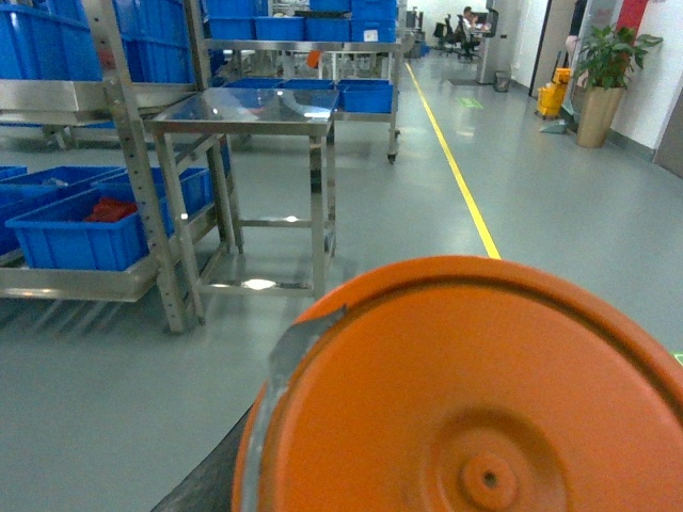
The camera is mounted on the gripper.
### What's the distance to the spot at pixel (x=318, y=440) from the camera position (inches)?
3.2in

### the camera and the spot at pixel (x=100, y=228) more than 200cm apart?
No

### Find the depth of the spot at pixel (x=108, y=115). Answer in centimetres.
117.7cm

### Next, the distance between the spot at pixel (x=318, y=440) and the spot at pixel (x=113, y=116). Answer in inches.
53.3in

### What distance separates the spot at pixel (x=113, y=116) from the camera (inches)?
46.6in

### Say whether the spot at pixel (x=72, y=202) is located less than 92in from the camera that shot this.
Yes

